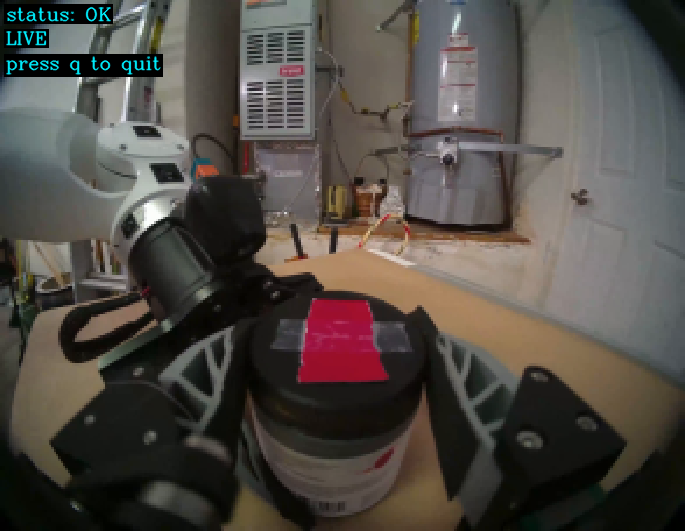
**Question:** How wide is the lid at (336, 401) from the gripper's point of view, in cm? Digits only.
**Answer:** 5.9

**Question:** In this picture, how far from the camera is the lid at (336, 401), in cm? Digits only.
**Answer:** 7.3

